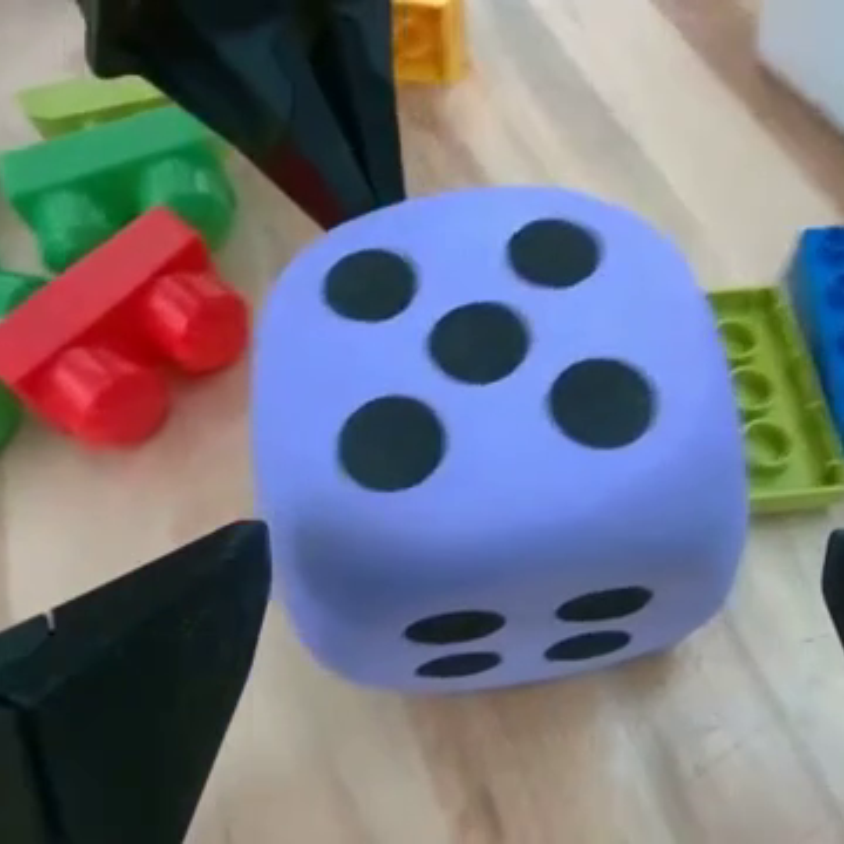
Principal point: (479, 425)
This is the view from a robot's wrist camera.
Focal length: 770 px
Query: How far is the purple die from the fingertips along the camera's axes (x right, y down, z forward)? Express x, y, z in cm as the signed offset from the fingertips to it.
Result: (-0.7, -1.5, 0.8)
